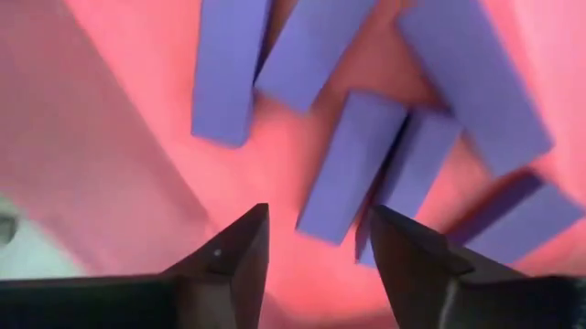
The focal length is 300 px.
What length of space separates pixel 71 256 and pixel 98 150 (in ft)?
0.154

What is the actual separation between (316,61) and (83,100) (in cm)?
10.8

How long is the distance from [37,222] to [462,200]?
0.177 metres

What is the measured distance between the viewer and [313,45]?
0.110m

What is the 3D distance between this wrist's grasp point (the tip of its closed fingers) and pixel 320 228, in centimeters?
3.8

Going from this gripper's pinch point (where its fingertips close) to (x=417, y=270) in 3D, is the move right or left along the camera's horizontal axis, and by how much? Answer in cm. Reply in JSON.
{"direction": "right", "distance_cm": 1.9}

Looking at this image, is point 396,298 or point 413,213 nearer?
point 396,298

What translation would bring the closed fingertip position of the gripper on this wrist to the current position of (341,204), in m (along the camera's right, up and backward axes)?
(0.009, 0.000, -0.028)

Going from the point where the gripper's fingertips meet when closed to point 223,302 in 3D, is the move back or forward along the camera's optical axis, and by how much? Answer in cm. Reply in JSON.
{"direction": "back", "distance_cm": 5.4}

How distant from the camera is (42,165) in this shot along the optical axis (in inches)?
4.38

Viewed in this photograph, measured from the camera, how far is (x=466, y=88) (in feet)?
0.353

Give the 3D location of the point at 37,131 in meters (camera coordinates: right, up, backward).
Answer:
(-0.102, 0.013, -0.114)

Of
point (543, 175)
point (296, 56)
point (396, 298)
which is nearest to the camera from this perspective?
point (396, 298)

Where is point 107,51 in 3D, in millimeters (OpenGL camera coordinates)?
(-93, 55, -143)

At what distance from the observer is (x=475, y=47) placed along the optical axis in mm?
101

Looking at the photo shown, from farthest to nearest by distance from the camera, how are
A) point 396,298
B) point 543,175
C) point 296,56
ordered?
point 543,175, point 296,56, point 396,298

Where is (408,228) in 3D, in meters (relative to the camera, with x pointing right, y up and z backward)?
(0.031, -0.018, -0.084)

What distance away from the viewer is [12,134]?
0.350 ft

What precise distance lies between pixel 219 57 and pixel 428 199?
0.117 metres

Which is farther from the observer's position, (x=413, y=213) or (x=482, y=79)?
(x=413, y=213)

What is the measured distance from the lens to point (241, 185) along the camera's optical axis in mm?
163

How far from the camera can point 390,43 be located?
0.120 metres

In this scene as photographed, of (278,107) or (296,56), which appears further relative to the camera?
(278,107)

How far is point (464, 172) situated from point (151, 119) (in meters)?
0.158

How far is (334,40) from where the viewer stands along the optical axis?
0.356ft

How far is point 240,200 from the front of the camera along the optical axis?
0.168 metres

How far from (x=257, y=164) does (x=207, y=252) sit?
0.295 feet
